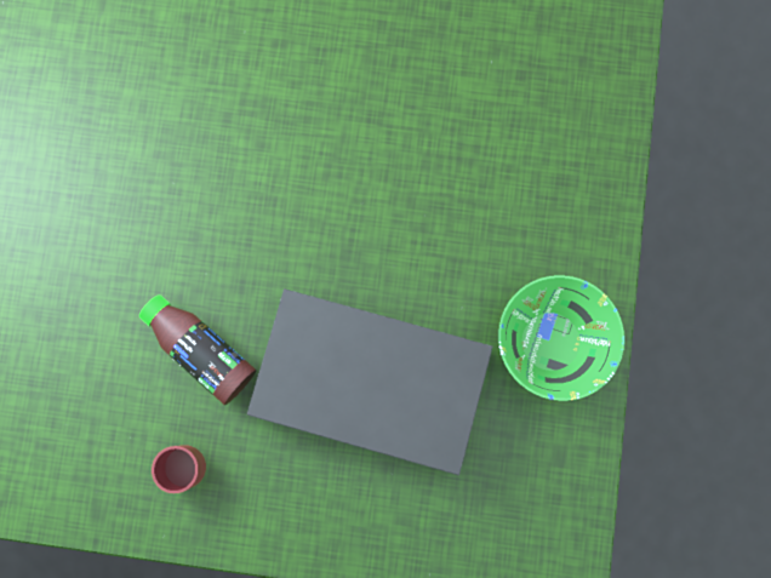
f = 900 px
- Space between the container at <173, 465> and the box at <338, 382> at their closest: 0.06 metres
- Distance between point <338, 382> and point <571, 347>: 0.24 metres
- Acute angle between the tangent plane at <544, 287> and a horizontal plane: 64 degrees
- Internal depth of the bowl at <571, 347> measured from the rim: 0.05 metres
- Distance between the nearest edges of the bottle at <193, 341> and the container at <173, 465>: 0.05 metres
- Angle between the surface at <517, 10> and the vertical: 90 degrees
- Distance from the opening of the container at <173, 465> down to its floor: 0.04 metres
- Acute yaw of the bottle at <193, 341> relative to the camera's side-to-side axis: 41 degrees
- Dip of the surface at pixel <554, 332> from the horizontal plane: 0 degrees
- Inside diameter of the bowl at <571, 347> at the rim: 0.11 metres
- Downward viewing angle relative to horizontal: 82 degrees
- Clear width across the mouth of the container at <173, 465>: 0.04 metres
